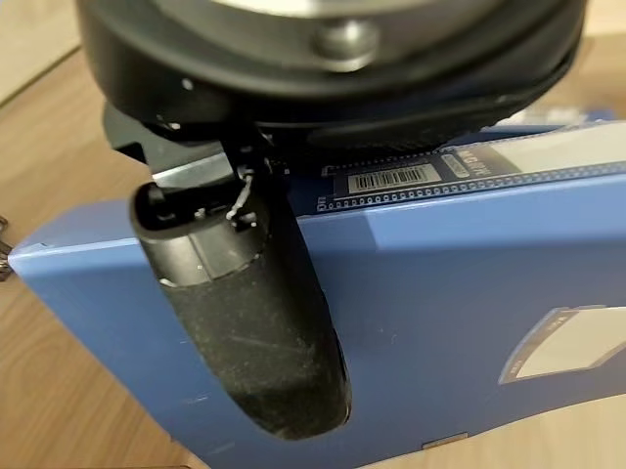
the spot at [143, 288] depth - 9.1cm
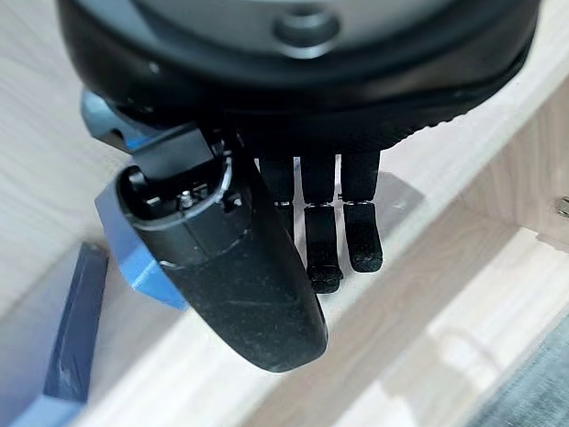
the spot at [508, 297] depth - 38.0cm
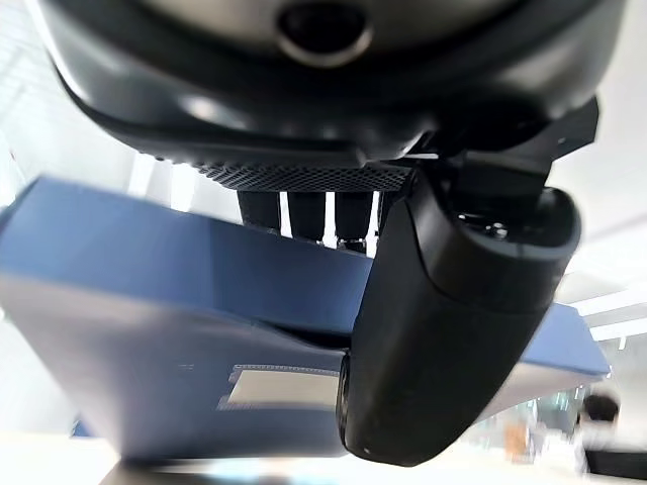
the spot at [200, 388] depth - 14.9cm
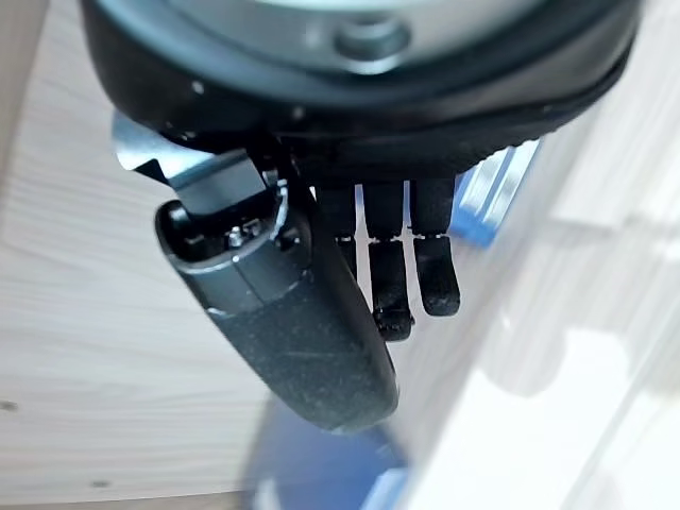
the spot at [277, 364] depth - 7.2cm
